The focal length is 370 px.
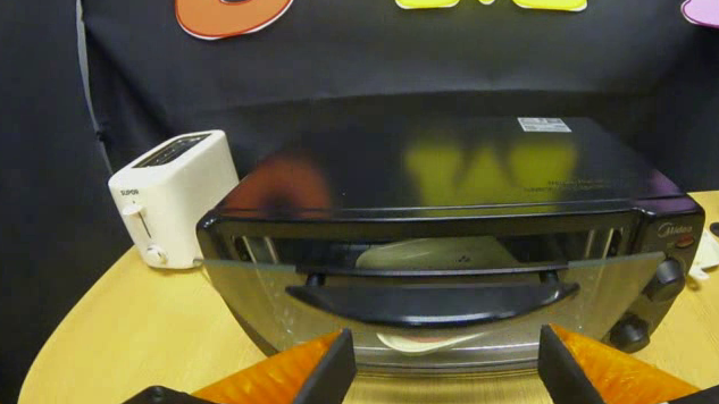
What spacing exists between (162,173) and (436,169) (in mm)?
382

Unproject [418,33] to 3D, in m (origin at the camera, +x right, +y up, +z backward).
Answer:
(0.090, 0.340, -0.576)

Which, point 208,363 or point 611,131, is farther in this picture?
point 611,131

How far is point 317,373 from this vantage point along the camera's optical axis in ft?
0.376

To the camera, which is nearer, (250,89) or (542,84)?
(542,84)

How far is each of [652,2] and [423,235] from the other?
0.716 meters

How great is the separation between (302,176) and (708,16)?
33.68 inches

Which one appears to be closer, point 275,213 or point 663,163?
point 275,213

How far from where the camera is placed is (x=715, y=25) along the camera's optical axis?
0.387 meters

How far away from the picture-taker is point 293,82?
652 mm

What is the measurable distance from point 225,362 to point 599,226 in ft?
1.290

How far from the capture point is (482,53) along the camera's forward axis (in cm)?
56.7

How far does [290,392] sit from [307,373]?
14 millimetres

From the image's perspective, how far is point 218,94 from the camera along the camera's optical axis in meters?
0.682

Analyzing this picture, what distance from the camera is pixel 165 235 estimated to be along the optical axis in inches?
18.54

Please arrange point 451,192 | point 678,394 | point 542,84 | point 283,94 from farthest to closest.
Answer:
1. point 283,94
2. point 542,84
3. point 451,192
4. point 678,394

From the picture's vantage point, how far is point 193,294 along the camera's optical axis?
18.12 inches

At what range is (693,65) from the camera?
0.452 meters

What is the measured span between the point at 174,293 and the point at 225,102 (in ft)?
1.409

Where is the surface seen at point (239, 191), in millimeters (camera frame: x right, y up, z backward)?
(-96, 9, -277)

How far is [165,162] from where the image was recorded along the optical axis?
0.483m

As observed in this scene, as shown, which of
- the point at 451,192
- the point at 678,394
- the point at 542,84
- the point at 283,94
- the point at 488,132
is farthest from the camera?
the point at 283,94

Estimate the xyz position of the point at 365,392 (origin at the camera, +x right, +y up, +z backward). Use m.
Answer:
(-0.007, -0.205, -0.305)
